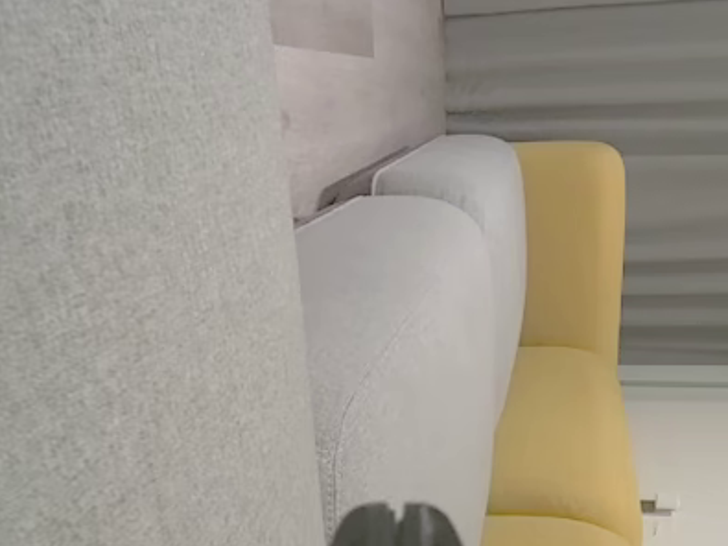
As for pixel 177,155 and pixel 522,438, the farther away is pixel 522,438.
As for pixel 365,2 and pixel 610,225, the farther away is pixel 610,225.
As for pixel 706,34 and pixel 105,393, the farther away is pixel 706,34.
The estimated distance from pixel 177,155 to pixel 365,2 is 2.09 meters.
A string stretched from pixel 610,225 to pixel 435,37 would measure 1.02 meters.
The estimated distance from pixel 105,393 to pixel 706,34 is 3.62 meters.
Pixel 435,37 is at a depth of 3.40 meters.
